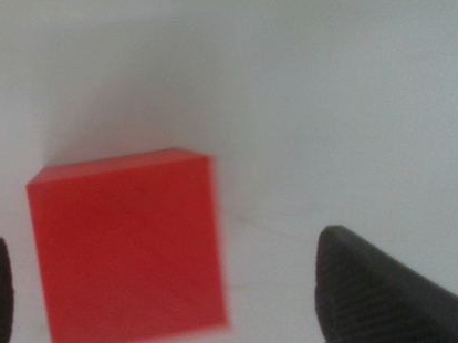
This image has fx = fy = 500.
the red cube distance from fingertips (m): 0.03
